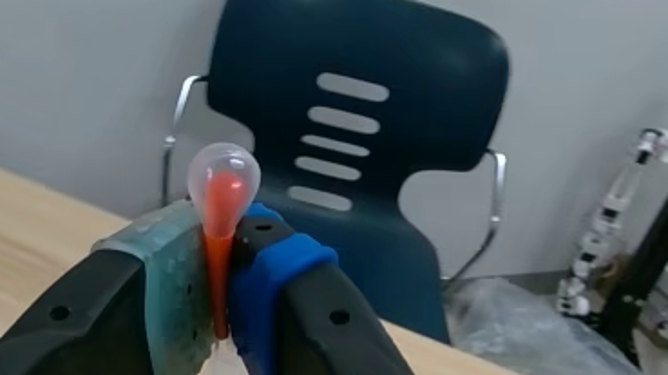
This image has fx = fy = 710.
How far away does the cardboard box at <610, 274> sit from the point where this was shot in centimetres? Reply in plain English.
It's 182.7 cm away.
